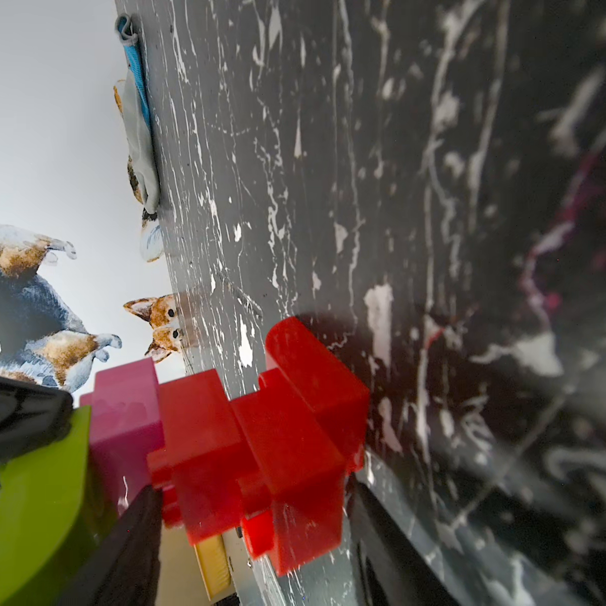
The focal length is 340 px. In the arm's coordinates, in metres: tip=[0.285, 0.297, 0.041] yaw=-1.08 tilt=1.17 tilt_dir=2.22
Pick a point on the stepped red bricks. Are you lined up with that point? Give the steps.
Stepped red bricks: at (275, 452)
Where the gripper would land if it went straight down: (261, 501)
Gap right in the image: about 0.000 m
Gap up in the image: about 0.019 m
Image right, in the arm's axes = (cos(yaw), sin(yaw)) = (cos(-1.08), sin(-1.08)) = (0.471, -0.882)
Image up, in the arm's axes = (-sin(yaw), cos(yaw)) = (0.882, 0.471)
Move = gap right * image right + gap up * image up = 0.000 * (0.471, -0.882) + 0.019 * (0.882, 0.471) = (0.017, 0.009) m
New position = tip + move = (0.285, 0.297) + (0.017, 0.009) = (0.302, 0.306) m
Length of the move = sqrt(0.017^2 + 0.009^2) = 0.019 m
Lined up (within 0.02 m)? 0.019 < 0.02, so yes
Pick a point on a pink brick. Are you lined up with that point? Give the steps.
Pink brick: at (125, 420)
Where the gripper would land if it went straight down: (261, 501)
Gap right in the image: about -0.027 m
Gap up in the image: about 0.015 m
Image right, in the arm's axes = (cos(yaw), sin(yaw)) = (cos(-1.08), sin(-1.08)) = (0.471, -0.882)
Image up, in the arm's axes = (-sin(yaw), cos(yaw)) = (0.882, 0.471)
Move = gap right * image right + gap up * image up = -0.027 * (0.471, -0.882) + 0.015 * (0.882, 0.471) = (0.001, 0.031) m
New position = tip + move = (0.285, 0.297) + (0.001, 0.031) = (0.286, 0.328) m
Length of the move = sqrt(0.001^2 + 0.031^2) = 0.031 m
Lined up (within 0.02 m)? 0.031 >= 0.02, so no
